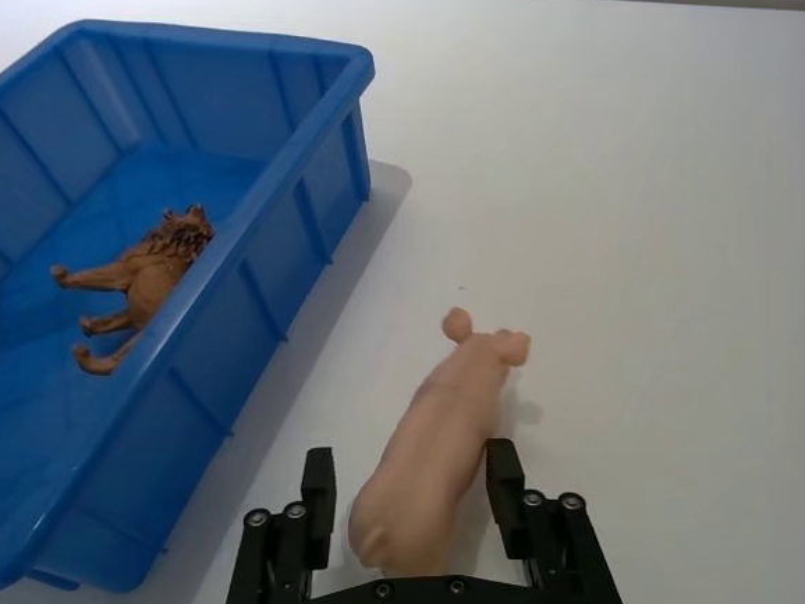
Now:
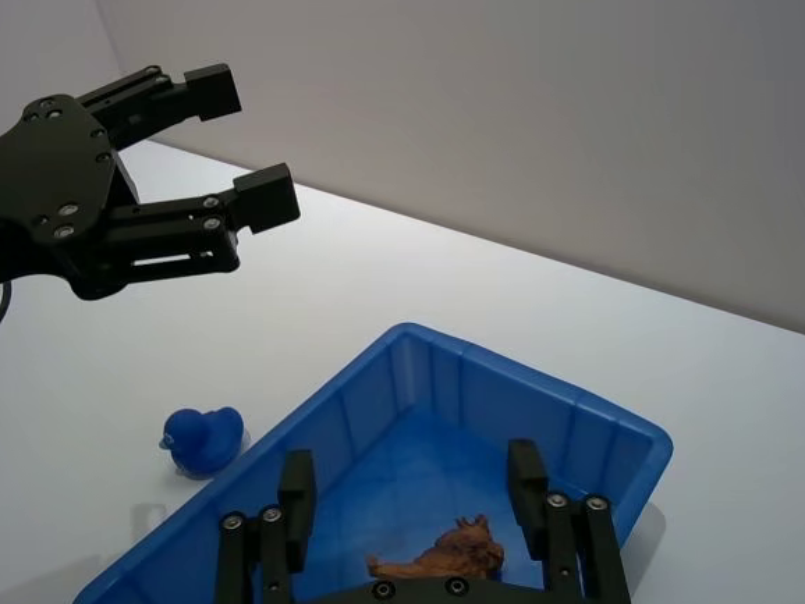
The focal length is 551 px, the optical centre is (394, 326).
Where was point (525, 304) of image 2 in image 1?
[270, 27]
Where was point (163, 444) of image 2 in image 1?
out of view
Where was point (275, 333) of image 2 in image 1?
out of view
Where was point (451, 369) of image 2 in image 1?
[145, 64]
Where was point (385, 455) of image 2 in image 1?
[107, 194]
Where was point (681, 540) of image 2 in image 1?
[427, 189]
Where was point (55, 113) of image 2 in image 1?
out of view
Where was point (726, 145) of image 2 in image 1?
out of view
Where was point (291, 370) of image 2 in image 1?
out of view
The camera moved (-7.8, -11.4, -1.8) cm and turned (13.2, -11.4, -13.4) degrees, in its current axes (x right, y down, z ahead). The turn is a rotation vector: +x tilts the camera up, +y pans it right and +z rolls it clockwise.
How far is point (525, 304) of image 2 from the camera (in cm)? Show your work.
In image 1: (270, 27)
Lens distortion: small
Without the rotation = (270, 27) rotated by (-13.2, 11.4, 13.4) degrees = (438, 171)
Disparity in y = 171 − 304 = -133 px
Pixels from centre = 171 − 326 = -155 px
Depth = (focal length × move down − pixels from centre × move ahead) / disparity = (551 × (-11.4) − (-155) × (-1.8)) / (-133) = (-6281.4 − 279) / (-133) = -6560.4 / (-133) = 49.3 cm
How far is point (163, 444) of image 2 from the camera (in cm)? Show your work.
In image 1: out of view, so can't triangulate
Depth by eye ≈ 35.2 cm
